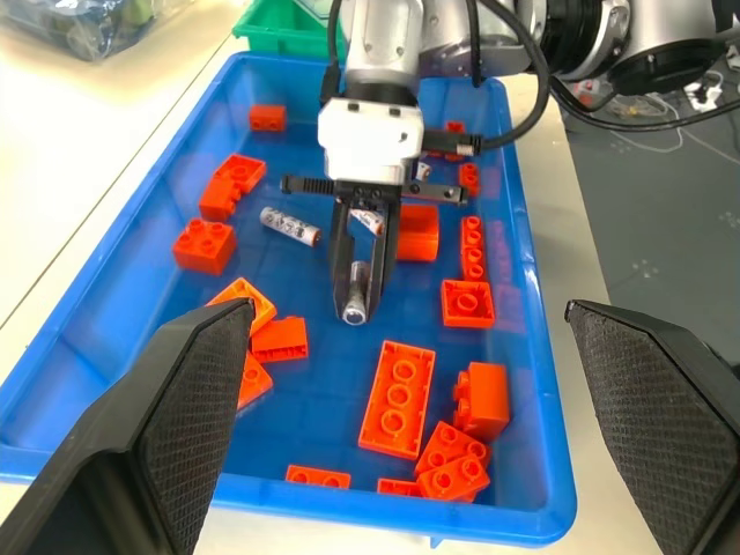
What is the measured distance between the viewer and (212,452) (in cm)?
7.7

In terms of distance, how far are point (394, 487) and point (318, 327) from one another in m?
0.10

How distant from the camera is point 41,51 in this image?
484 millimetres

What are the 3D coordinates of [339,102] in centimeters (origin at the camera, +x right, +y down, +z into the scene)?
(-1.6, -9.3, 23.3)

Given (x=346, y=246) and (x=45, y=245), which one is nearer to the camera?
(x=346, y=246)

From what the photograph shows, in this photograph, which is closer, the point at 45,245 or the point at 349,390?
the point at 349,390

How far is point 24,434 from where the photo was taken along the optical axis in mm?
185

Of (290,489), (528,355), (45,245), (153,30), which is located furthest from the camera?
(153,30)

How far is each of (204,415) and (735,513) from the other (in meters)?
0.08

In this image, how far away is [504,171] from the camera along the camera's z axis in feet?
0.96

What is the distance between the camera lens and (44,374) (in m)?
0.20

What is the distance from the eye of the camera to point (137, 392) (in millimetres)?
63

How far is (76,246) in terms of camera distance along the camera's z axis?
30.9 cm

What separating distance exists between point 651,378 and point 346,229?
8.32 inches

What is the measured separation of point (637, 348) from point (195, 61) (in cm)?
55.1

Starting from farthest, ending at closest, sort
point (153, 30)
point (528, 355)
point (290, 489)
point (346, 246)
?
point (153, 30) → point (346, 246) → point (528, 355) → point (290, 489)

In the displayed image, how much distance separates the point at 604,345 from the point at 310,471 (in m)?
0.17

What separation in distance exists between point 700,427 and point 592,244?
1.010 ft

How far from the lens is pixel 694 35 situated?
264 mm

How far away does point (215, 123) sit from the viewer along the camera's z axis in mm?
343

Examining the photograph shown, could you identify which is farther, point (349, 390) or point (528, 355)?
point (349, 390)

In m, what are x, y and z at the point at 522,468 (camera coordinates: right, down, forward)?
(0.066, 0.081, 0.195)

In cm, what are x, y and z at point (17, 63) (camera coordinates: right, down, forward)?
(-36.6, -23.0, 46.5)
